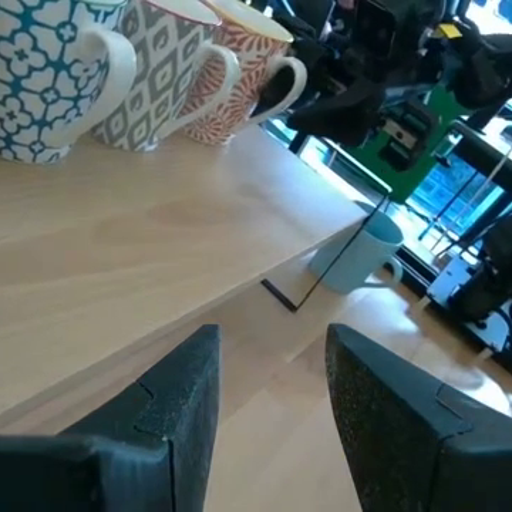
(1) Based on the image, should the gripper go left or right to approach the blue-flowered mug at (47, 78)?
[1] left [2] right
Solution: 1
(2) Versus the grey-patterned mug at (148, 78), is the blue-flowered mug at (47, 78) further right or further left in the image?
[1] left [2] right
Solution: 1
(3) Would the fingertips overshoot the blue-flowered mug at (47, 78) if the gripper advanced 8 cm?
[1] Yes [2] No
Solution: 2
